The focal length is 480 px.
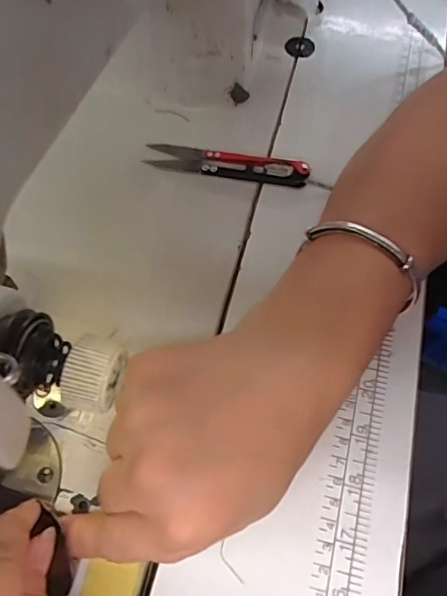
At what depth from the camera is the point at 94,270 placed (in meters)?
0.29

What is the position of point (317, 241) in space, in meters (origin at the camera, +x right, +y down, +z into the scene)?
(0.046, -0.027, 0.235)

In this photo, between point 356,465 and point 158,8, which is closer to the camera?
point 356,465

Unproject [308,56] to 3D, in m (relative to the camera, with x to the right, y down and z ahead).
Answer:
(0.065, -0.185, 0.374)

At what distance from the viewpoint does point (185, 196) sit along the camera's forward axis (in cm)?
31.5

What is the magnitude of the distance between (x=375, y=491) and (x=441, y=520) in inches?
7.29

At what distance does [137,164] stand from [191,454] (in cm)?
20.9

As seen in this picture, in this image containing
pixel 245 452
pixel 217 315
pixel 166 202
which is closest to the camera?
pixel 245 452

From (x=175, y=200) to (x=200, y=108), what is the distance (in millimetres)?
74

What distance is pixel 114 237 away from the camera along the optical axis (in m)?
0.30

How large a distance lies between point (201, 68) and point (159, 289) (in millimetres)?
147

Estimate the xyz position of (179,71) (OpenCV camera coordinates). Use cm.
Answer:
(-2.8, -14.7, 31.8)

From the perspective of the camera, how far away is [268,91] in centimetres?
35.7

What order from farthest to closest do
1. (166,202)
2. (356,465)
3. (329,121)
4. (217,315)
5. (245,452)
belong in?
(329,121) > (166,202) > (217,315) > (356,465) > (245,452)

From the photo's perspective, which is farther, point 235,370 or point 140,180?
point 140,180

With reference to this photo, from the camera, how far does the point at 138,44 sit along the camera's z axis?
0.31 meters

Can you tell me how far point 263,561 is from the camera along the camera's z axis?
22.2cm

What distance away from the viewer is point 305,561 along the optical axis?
8.78 inches

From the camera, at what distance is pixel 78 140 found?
32.6 centimetres

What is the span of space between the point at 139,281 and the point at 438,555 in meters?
0.31

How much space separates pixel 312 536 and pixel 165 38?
0.955 ft

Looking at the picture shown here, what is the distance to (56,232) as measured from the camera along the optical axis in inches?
11.78
